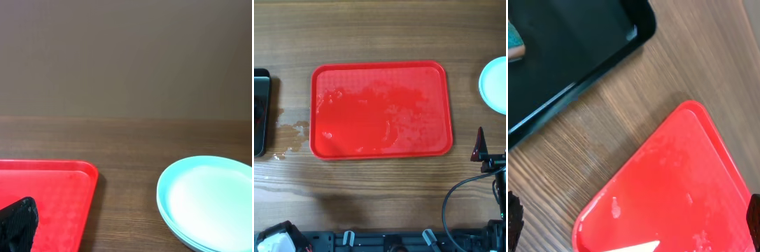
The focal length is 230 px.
L/R of the plates seen at (225, 199) w.r.t. gripper:
right
the plates seen at (225, 199) camera range:
35 cm
the red tray seen at (8, 185) side relative to gripper (left/right):
left
forward end effector travel left to the red tray seen at (8, 185):
22 cm
